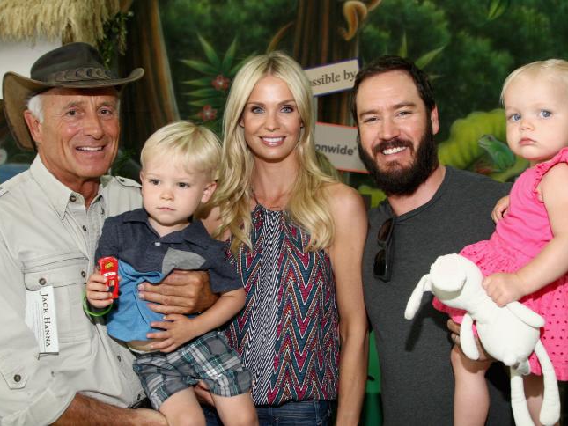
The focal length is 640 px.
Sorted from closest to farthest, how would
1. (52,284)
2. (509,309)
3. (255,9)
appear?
1. (509,309)
2. (52,284)
3. (255,9)

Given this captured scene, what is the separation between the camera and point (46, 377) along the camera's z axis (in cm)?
226

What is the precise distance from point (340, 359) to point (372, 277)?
0.39 metres

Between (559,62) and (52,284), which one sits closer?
(559,62)

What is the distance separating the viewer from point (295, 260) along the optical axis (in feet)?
8.48

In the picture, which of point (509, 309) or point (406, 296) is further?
point (406, 296)

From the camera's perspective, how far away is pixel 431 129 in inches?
103

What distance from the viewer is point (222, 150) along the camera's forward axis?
9.29 ft

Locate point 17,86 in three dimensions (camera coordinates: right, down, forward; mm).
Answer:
(-1040, -493, 2523)

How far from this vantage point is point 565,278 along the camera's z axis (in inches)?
79.8

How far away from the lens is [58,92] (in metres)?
2.51

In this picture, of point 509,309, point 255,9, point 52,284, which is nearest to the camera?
point 509,309

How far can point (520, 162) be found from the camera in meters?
4.30

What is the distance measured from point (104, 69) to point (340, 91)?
87.4 inches

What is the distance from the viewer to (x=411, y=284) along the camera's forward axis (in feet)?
8.08

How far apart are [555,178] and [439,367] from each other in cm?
89

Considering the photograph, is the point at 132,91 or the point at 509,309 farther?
the point at 132,91

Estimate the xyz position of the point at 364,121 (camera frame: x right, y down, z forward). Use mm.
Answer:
(327, -375, 2614)

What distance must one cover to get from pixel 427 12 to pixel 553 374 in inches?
122

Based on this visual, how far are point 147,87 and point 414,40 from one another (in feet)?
6.41

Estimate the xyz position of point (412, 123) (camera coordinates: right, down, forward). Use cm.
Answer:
(51, -36, 256)

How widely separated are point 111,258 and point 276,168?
861mm

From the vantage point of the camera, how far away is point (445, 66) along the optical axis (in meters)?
4.34
